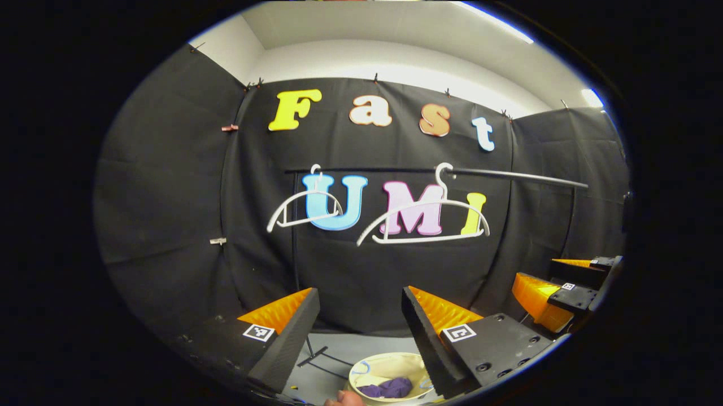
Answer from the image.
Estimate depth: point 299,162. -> About 26.9 inches
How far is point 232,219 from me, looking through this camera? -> About 26.7 inches
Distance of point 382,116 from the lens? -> About 27.8 inches
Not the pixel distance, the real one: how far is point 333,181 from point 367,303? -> About 25.2 inches
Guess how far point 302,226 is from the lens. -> About 27.5 inches
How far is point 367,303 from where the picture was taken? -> About 28.6 inches
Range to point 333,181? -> About 27.5 inches
